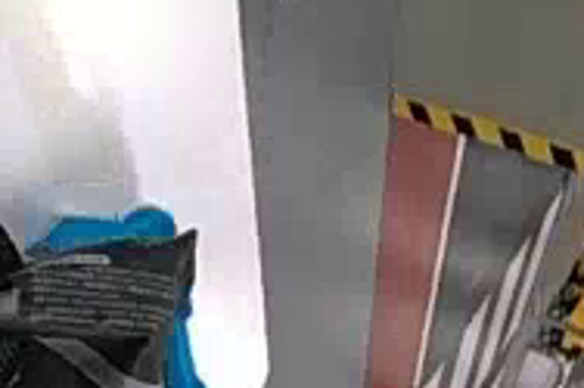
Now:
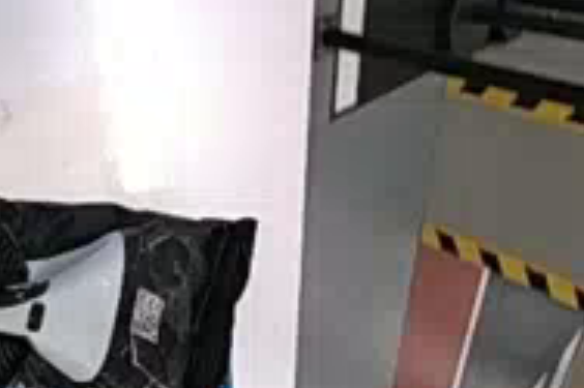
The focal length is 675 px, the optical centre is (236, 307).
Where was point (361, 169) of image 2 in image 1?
[322, 42]
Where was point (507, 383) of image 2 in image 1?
[490, 253]
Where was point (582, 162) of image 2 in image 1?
[550, 10]
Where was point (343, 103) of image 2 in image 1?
out of view
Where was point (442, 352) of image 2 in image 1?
[423, 228]
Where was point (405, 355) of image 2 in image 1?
[386, 233]
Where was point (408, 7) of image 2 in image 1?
out of view
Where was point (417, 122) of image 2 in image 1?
out of view
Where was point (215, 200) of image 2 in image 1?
[141, 69]
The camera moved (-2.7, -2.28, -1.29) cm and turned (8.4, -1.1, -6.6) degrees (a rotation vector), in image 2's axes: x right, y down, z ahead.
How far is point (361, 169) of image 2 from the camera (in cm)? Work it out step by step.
Same point in image 1: (322, 42)
Lens distortion: small
With the camera's turn undone = (322, 42) rotated by (-8.4, 1.1, 6.6) degrees = (354, 162)
Parallax in x = 354 - 361 = -7 px, too small to triangulate
Depth ~ 220.1 cm
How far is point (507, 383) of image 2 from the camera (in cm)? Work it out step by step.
Same point in image 1: (490, 253)
Lens distortion: small
With the camera's turn undone = (490, 253) rotated by (-8.4, 1.1, 6.6) degrees = (504, 383)
Parallax in x = 504 - 507 = -3 px, too small to triangulate
Depth ~ 508.7 cm
